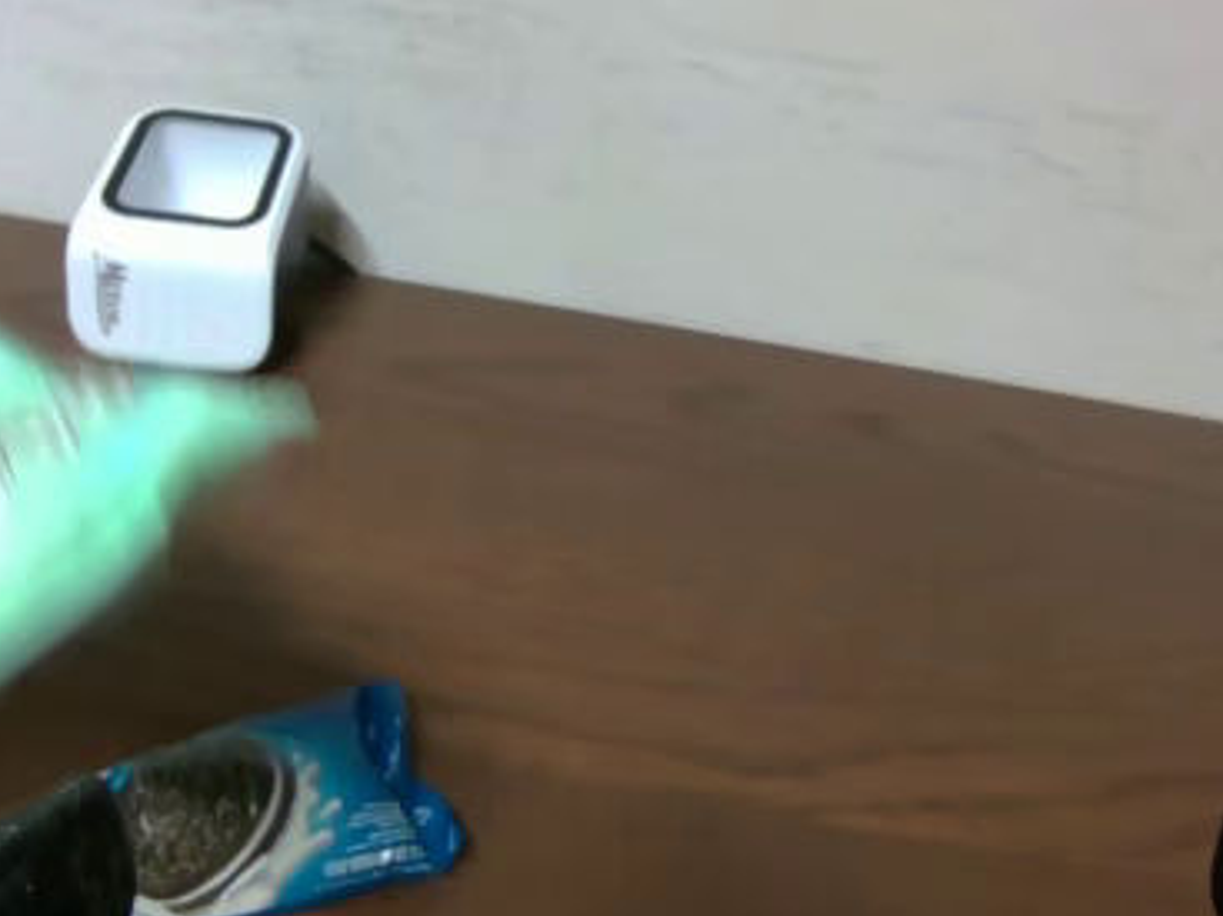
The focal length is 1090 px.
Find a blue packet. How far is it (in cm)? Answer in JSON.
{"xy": [284, 817], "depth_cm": 25.5}
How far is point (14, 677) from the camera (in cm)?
31.7
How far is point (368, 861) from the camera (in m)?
0.26
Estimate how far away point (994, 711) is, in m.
0.37
